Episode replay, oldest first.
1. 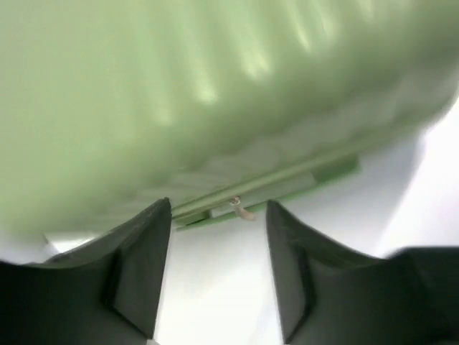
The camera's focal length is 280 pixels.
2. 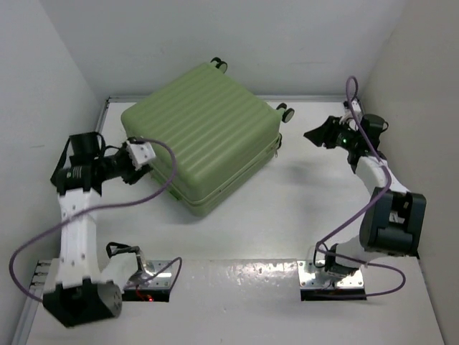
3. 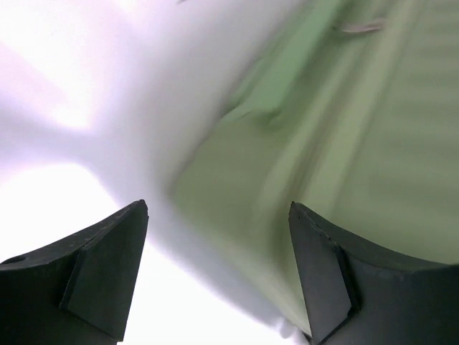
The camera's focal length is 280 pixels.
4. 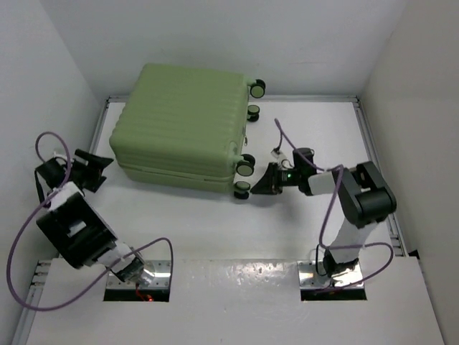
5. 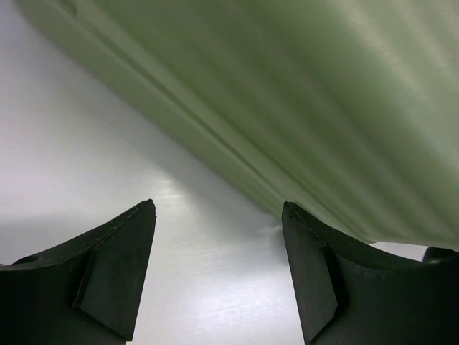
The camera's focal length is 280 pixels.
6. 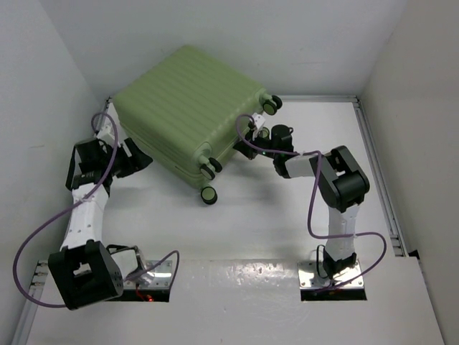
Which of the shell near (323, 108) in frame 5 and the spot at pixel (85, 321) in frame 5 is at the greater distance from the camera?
The shell near (323, 108) in frame 5.
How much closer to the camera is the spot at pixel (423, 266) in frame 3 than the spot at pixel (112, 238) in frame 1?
31 millimetres.
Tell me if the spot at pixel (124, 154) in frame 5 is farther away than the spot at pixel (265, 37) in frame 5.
Yes.
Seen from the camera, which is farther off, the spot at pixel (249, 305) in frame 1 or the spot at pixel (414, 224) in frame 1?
The spot at pixel (249, 305) in frame 1.
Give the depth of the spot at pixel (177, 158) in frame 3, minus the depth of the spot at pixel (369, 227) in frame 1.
-89 millimetres.
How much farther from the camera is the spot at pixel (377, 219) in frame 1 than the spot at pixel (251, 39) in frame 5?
204 millimetres.
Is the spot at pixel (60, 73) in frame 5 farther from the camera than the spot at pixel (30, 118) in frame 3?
Yes.
